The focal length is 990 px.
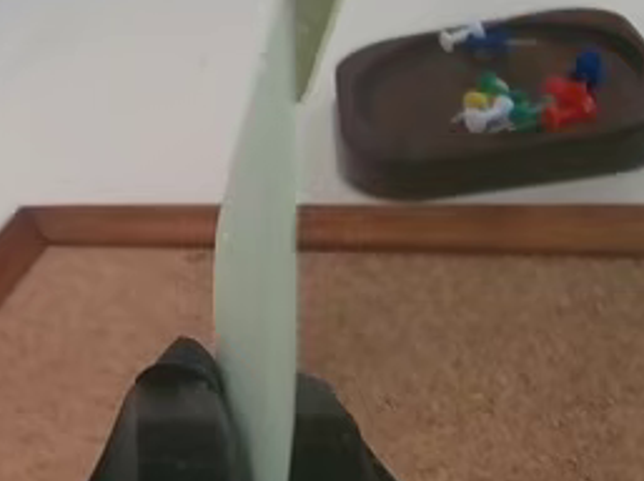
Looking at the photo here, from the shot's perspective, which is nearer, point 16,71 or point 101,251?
point 101,251

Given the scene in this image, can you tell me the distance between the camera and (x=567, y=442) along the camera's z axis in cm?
18.0

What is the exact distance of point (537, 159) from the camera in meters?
0.274

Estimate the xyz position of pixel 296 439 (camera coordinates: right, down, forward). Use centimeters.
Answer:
(-0.2, 1.6, 7.8)

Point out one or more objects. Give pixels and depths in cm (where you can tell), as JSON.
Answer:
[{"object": "green note", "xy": [281, 169]}, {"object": "tray", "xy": [514, 108], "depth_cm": 28.7}]

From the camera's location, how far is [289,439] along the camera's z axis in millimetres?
75

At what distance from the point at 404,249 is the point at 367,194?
0.049 meters

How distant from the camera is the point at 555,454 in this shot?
0.583 feet

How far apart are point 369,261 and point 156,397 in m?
0.161

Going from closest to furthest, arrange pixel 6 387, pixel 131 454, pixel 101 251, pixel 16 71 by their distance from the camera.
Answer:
pixel 131 454 → pixel 6 387 → pixel 101 251 → pixel 16 71

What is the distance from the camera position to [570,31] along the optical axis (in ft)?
1.065

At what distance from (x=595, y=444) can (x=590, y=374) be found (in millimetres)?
19

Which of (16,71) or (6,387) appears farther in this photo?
(16,71)

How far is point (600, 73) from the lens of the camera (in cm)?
30.0

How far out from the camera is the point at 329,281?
0.233m

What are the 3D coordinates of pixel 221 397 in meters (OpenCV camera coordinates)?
(-0.008, 0.013, 0.083)

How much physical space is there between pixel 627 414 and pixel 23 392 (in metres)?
0.122

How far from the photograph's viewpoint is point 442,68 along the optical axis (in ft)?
1.057
